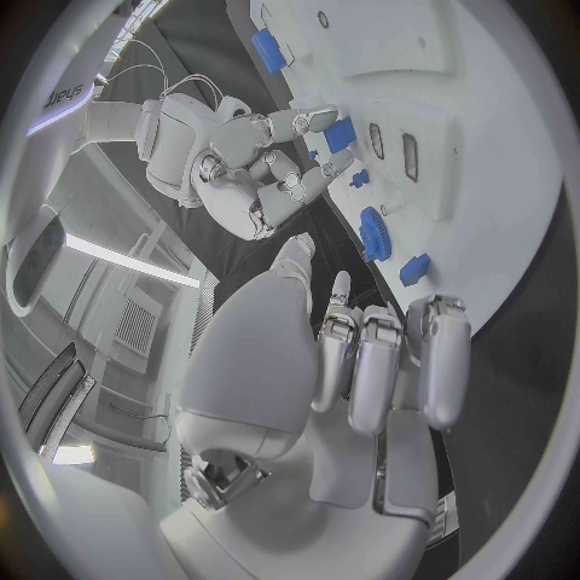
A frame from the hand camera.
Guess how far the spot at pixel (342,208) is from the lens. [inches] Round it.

approx. 12 inches

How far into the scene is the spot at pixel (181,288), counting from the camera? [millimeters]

approx. 2190 millimeters

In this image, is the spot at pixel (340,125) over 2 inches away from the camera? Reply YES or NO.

YES

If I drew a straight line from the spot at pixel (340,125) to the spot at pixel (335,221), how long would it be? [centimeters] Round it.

approx. 94 centimeters

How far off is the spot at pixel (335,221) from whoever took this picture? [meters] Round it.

approx. 0.98 meters

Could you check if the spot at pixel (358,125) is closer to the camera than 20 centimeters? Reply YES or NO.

YES

